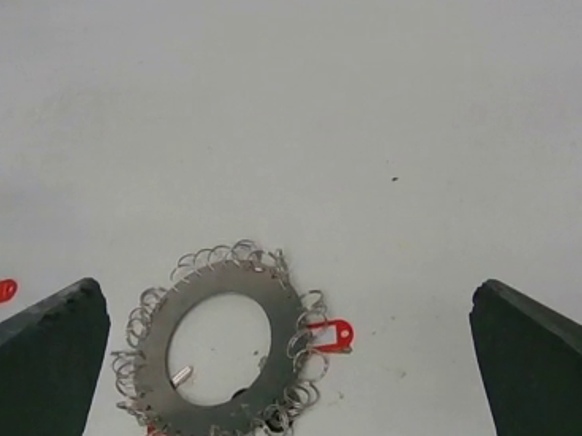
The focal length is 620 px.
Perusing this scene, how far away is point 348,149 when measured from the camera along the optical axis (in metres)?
0.508

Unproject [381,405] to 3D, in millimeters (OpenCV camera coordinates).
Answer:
(58, 119, 392)

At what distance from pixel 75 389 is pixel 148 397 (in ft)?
1.133

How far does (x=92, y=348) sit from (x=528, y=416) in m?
0.093

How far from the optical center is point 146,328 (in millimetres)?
486

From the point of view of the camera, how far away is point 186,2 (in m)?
0.705

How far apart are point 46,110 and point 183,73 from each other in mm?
172

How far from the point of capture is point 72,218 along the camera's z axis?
1.911 feet

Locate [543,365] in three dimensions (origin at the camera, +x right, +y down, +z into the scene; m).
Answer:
(0.045, 0.026, 0.108)

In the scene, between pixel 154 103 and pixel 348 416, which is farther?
pixel 154 103

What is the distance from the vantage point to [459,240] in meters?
0.432

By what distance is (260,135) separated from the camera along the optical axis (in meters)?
0.552

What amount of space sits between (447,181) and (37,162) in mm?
428

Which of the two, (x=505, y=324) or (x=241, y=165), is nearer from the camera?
(x=505, y=324)

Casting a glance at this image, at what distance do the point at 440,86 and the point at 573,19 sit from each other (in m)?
0.118

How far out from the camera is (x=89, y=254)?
21.70 inches

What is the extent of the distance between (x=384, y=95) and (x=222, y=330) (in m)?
0.237

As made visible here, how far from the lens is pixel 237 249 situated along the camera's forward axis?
496 millimetres

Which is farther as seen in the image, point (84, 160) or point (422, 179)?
point (84, 160)

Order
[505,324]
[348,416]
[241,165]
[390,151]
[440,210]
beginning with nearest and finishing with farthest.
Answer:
[505,324] → [348,416] → [440,210] → [390,151] → [241,165]

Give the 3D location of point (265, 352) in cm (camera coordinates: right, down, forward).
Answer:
(-1.8, 9.6, 44.1)

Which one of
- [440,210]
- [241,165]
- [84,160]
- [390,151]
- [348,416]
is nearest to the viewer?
[348,416]

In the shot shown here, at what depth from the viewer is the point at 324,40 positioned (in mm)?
588
